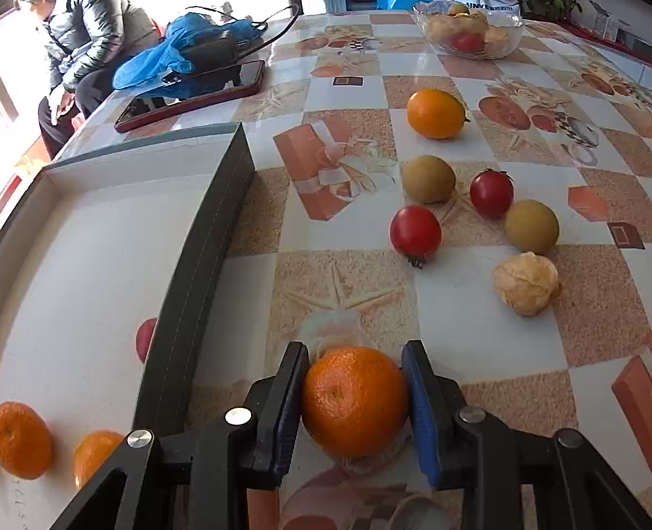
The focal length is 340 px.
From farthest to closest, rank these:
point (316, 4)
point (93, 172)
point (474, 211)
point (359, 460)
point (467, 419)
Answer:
1. point (316, 4)
2. point (93, 172)
3. point (474, 211)
4. point (359, 460)
5. point (467, 419)

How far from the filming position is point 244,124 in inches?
9.42

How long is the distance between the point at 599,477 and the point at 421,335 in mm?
90

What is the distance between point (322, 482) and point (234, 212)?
13.4cm

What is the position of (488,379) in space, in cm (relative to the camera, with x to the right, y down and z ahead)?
(6.2, 4.4, 11.3)

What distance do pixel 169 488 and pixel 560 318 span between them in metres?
0.157

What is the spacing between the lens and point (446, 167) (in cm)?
15.5

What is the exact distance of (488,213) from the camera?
151mm

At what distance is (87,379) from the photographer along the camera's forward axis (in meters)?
0.131

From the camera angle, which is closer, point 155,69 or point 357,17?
point 155,69

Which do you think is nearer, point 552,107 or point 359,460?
point 359,460

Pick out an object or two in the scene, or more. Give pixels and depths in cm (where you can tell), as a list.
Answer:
- orange [355, 401]: 8.8 cm
- white tray [88, 245]: 18.5 cm
- person [83, 37]
- phone [192, 100]: 27.0 cm
- blue bag [156, 61]: 31.7 cm
- half-hidden red fruit [146, 338]

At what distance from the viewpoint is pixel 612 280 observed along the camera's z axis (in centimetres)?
12.7

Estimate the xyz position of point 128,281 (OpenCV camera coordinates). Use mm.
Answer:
(-109, 9, 162)

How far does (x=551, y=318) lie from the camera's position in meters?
0.122

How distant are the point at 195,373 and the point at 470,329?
0.382 ft

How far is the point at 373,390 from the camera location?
0.090 metres

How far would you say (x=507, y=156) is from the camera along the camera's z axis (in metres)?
0.185
